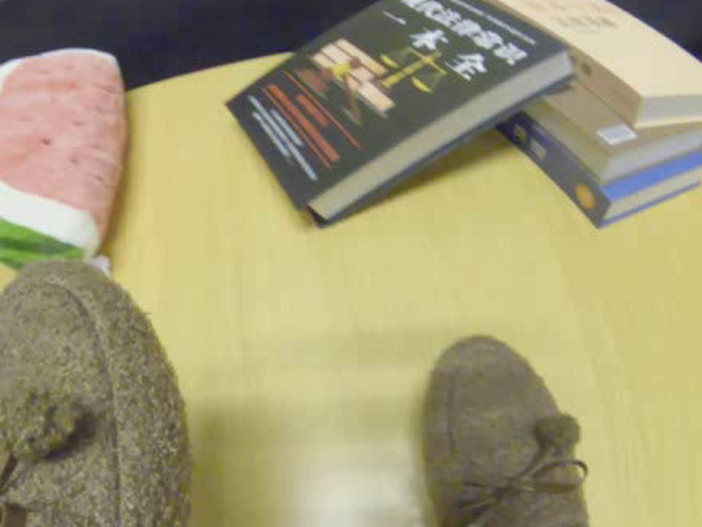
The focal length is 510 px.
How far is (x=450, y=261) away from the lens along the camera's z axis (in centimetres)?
39.0

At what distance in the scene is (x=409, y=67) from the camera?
0.38m

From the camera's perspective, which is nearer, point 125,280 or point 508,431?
point 508,431

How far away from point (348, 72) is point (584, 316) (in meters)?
0.28

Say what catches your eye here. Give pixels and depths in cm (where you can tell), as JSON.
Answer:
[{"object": "dark-cover book", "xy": [393, 90], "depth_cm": 38.2}, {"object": "soft plush watermelon slice cushion", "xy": [42, 154], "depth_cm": 35.1}, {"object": "brown fuzzy slipper-type shoe", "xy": [66, 441]}, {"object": "round light wood table", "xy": [664, 329]}]

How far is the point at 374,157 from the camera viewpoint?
373 mm

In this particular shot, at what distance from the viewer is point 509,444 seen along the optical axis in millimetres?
242

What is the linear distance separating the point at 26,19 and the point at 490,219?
60.2 centimetres

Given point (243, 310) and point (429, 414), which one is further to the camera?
point (243, 310)

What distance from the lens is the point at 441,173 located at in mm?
440

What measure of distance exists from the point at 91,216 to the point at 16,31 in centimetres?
41.4

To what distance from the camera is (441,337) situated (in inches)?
13.94

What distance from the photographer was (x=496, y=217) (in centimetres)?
41.0

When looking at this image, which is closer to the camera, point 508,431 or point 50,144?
point 508,431

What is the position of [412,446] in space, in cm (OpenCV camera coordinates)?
(4.4, 12.7, 30.8)

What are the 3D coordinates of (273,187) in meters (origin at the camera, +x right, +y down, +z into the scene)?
(-0.064, -0.077, 0.447)

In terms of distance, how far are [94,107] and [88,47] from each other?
249mm

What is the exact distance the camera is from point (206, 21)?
23.36 inches
